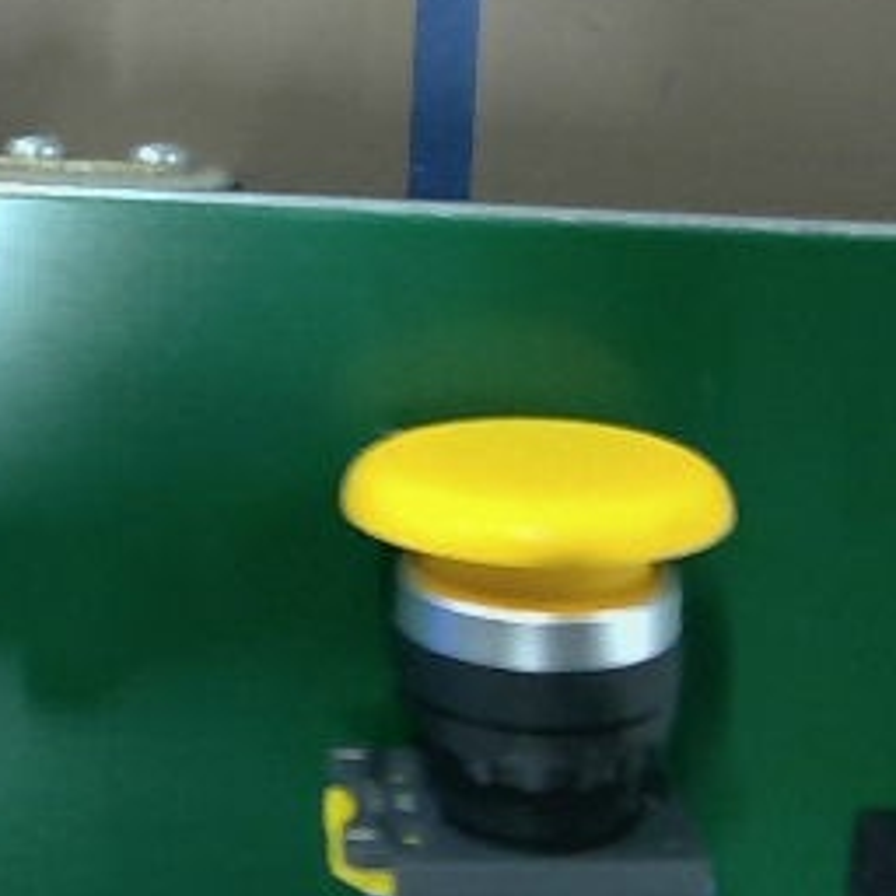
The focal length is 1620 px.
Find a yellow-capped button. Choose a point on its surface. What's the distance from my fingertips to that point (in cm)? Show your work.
Where the fingertips would meet: pixel (369, 844), depth ~ 16.0 cm
Yellow-capped button: pixel (540, 516), depth ~ 17.6 cm
Ahead = object depth - fingertip depth = 17.6 - 16.0 = 1.6 cm
Right of the fingertips ~ 2.0 cm
Down from the fingertips ~ -3.0 cm
Total distance = sqrt(ahead**2 + right**2 + down**2) = sqrt(1.6**2 + 2.0**2 + (-3.0)**2) = 3.9 cm
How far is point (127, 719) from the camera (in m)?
0.19
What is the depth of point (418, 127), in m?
0.26
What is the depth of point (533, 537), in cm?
17.5
